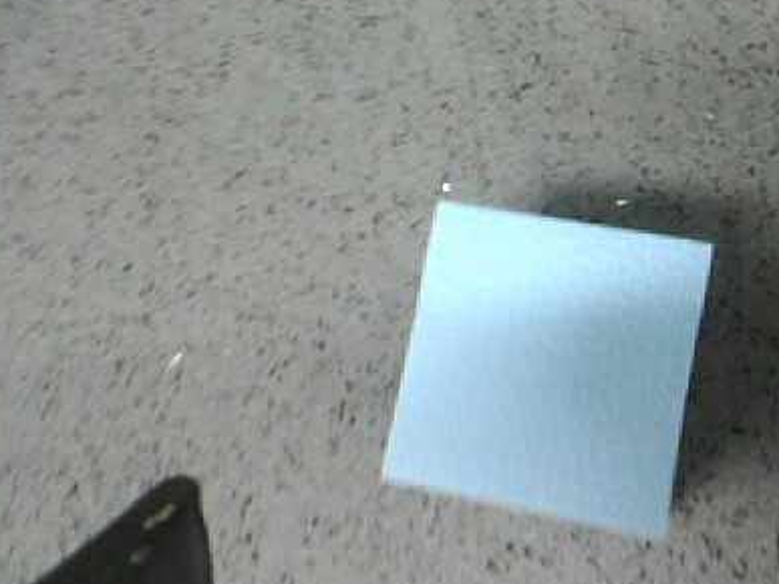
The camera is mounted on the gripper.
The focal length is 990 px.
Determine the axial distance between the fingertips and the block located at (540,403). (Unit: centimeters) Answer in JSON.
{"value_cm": 8.4}
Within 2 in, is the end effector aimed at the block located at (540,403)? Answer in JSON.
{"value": true}
